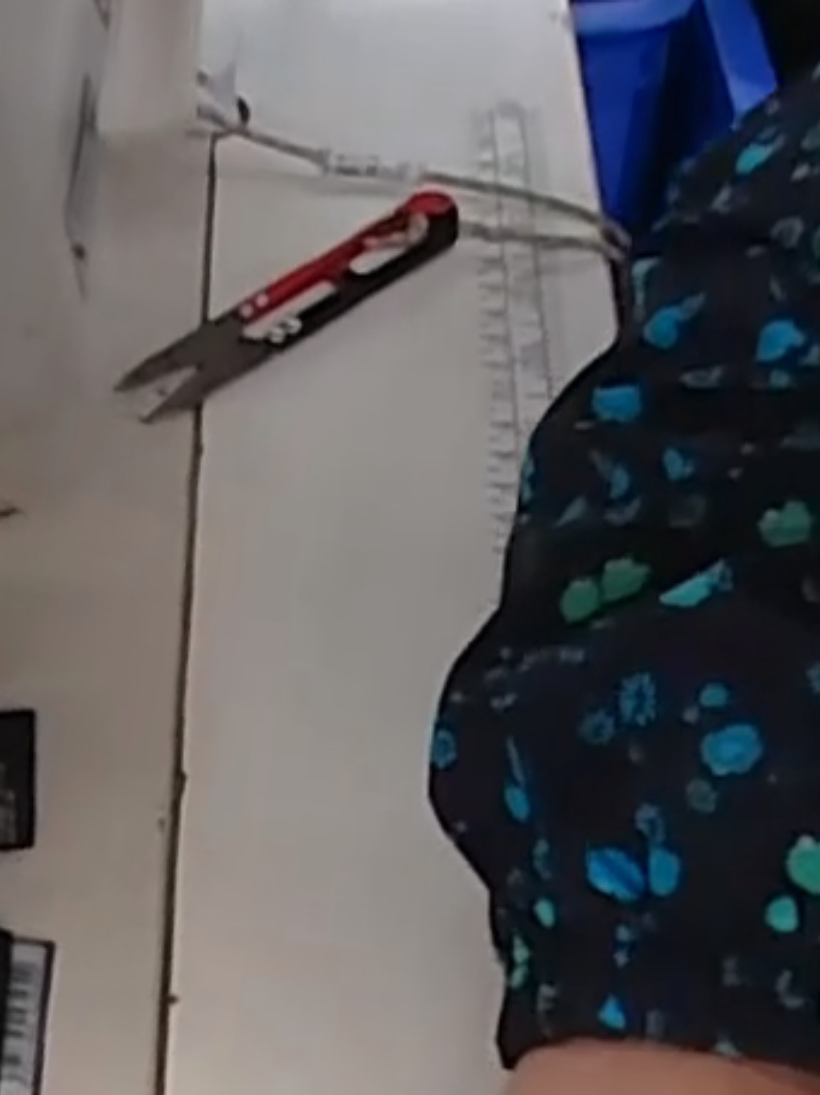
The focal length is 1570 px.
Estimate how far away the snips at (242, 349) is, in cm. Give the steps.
Opposite edges: (118, 392), (447, 192)
Real size ≈ 10.6 cm
Size in the image = √((447 − 118)² + (392 − 192)²) = 385 px
Depth = focal length × real size ÷ size in the image = 1570 × 10.6 ÷ 385 = 43.2 cm
